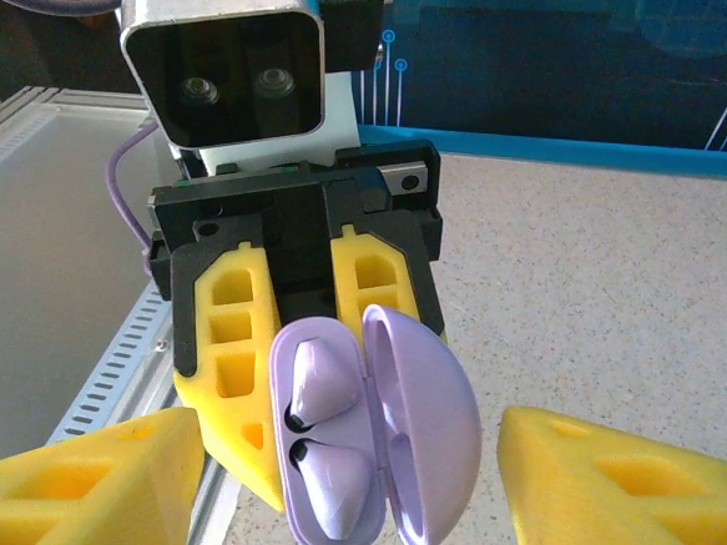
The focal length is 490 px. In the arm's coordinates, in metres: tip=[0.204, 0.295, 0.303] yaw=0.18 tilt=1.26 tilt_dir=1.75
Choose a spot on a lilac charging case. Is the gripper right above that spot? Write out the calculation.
Lilac charging case: at (405, 445)
Going straight down, the gripper lands at: (349, 446)
Gap right in the picture ≈ 0.011 m
Gap up in the picture ≈ -0.002 m
Picture right, in the arm's axes = (cos(yaw), sin(yaw)) = (cos(0.18), sin(0.18)) = (0.984, 0.179)
Picture up, in the arm's axes = (-sin(yaw), cos(yaw)) = (-0.179, 0.984)
Move = gap right × picture right + gap up × picture up = 0.011 × (0.984, 0.179) + (-0.002) × (-0.179, 0.984) = (0.011, 0.000) m
Goal = tip + move = (0.204, 0.295) + (0.011, 0.000) = (0.215, 0.295) m
Distance to move = √(0.011² + 0.000²) = 0.011 m
Lined up (within 0.02 m)? 0.011 < 0.02, so yes
